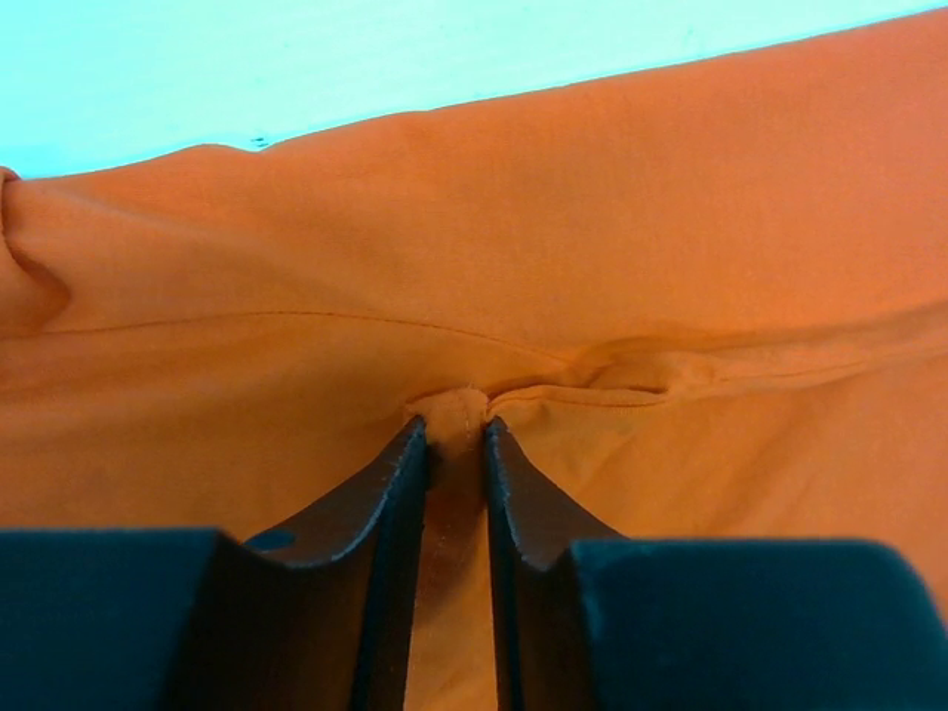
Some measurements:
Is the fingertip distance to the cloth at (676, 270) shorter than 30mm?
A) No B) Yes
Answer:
A
